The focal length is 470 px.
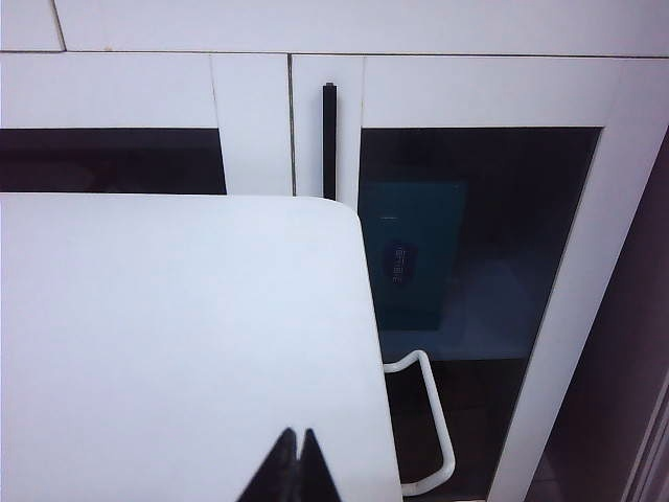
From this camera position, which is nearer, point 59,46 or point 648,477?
point 59,46

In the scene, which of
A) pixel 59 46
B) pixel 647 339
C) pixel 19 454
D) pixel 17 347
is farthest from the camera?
pixel 647 339

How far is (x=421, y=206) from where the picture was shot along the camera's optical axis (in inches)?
21.28

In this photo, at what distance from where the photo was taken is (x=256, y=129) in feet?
1.57

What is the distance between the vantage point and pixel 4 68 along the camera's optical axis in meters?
0.43

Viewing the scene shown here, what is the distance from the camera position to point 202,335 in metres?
0.28

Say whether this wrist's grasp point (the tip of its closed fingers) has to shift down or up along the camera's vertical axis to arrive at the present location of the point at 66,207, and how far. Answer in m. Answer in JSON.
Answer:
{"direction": "up", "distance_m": 0.073}

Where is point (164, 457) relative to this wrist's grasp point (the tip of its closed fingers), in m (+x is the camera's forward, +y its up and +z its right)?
(0.114, -0.054, -0.068)

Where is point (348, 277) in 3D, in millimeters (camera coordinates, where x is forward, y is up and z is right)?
(333, -20, 6)

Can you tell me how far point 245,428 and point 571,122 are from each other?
17.75 inches

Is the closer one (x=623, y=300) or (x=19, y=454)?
(x=19, y=454)

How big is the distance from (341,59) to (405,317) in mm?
335

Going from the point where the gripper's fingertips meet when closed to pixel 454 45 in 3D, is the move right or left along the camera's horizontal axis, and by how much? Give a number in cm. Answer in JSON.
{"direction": "right", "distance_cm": 11.6}

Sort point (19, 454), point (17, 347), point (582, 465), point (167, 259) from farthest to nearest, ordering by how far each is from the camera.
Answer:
point (582, 465) → point (167, 259) → point (17, 347) → point (19, 454)

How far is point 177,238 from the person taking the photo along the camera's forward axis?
371 mm

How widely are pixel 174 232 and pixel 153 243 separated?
0.02 m

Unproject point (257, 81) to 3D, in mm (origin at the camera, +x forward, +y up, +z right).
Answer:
(453, 160, -79)

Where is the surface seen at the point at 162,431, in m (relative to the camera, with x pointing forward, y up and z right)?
(0.221, -0.084, -0.082)

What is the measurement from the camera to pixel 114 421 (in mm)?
225

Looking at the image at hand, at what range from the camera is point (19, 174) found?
48.9 cm

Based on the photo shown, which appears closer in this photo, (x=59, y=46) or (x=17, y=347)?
(x=17, y=347)

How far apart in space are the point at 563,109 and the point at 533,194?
9.7 centimetres

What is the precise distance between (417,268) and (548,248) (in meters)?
0.16

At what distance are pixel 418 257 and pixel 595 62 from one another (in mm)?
271

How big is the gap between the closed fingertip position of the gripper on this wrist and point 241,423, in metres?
0.14

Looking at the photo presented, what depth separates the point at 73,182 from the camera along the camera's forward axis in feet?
1.64

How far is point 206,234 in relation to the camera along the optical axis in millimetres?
379
